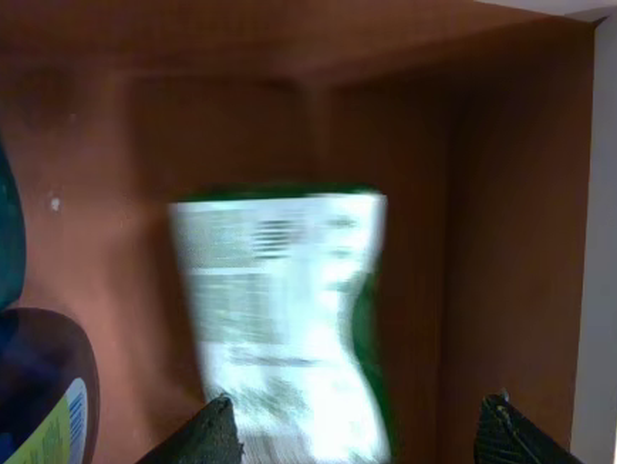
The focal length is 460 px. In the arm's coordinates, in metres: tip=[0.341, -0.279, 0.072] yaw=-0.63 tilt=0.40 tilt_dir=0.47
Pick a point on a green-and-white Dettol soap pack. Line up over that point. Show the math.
Green-and-white Dettol soap pack: at (279, 246)
Where the gripper would land: (333, 360)
Gap right in the picture: about -0.015 m
Gap up in the picture: about 0.032 m
Picture right, in the arm's axes = (cos(yaw), sin(yaw)) = (cos(-0.63), sin(-0.63)) = (0.808, -0.589)
Picture up, in the arm's axes = (-sin(yaw), cos(yaw)) = (0.589, 0.808)
Move = gap right * picture right + gap up * picture up = -0.015 * (0.808, -0.589) + 0.032 * (0.589, 0.808) = (0.007, 0.035) m
Target = tip + move = (0.341, -0.279) + (0.007, 0.035) = (0.348, -0.244) m
Length of the move = sqrt(0.007^2 + 0.035^2) = 0.036 m
Already lined up (within 0.02 m)? 0.036 >= 0.02, so no
